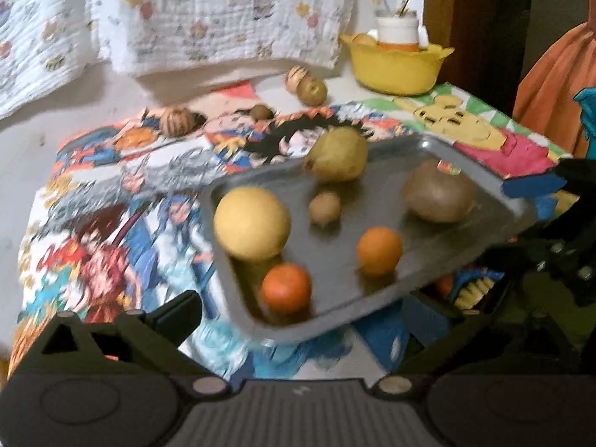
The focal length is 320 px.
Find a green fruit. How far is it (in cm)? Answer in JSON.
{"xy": [311, 90], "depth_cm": 47.6}
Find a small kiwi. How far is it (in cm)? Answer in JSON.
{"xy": [261, 112], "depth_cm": 45.9}
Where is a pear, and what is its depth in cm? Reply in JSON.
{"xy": [338, 154], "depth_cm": 29.7}
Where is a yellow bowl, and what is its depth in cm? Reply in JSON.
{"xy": [395, 66], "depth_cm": 49.2}
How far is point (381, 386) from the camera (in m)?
0.06
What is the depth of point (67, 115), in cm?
41.1
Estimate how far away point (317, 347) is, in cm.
18.9
